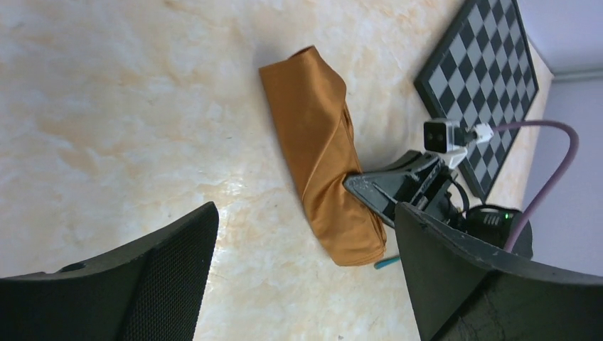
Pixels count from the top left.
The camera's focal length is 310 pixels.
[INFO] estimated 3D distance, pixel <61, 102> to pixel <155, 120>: 63 millimetres
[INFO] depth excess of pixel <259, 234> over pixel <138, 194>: 75 millimetres
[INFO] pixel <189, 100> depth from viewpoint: 271 millimetres
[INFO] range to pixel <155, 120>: 257 millimetres
